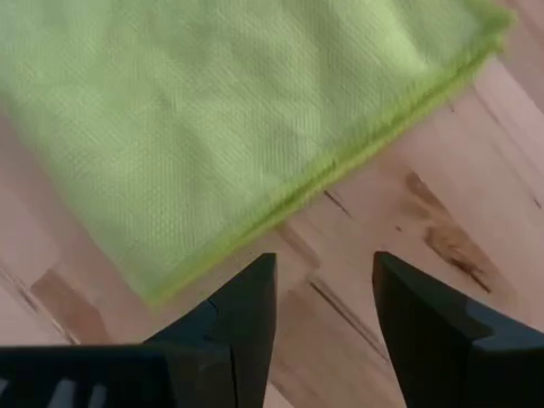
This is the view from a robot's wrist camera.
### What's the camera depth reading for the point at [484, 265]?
Approx. 12.3 cm.

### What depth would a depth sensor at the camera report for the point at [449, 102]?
Approx. 11.9 cm.

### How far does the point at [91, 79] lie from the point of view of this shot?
Approx. 13.0 cm.

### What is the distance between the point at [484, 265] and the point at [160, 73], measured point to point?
Approx. 13.0 cm.

